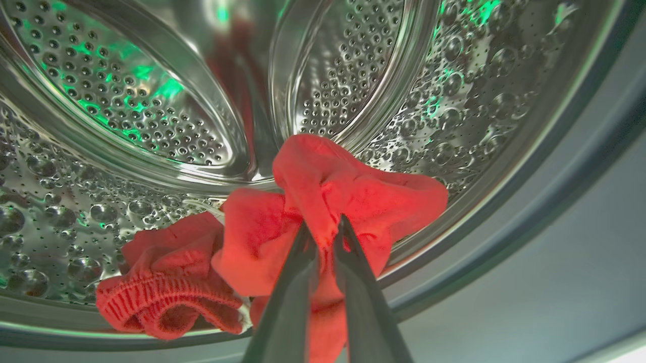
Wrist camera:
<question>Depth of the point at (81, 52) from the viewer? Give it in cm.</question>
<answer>23.7 cm from the camera.</answer>
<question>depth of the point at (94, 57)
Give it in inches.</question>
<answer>About 9.6 in from the camera.</answer>
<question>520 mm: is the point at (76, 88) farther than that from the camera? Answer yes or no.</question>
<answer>No.</answer>
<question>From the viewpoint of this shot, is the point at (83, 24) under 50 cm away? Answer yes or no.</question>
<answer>Yes.</answer>
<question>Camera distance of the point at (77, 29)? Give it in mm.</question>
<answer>The depth is 224 mm.</answer>
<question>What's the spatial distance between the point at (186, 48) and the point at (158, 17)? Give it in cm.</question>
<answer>Just about 3.5 cm.</answer>
